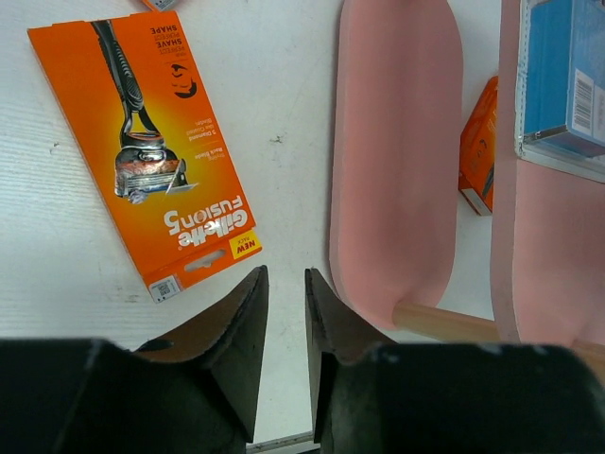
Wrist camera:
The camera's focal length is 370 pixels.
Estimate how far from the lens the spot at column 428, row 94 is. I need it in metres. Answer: Maybe 0.421 m.
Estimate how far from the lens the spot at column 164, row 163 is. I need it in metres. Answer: Maybe 0.274 m.
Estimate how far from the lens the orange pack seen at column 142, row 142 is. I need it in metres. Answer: Maybe 0.266 m.
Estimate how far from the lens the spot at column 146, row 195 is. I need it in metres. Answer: Maybe 0.268 m.
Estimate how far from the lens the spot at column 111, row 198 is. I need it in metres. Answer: Maybe 0.257 m.
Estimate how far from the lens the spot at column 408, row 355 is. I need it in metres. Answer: Maybe 0.033 m.
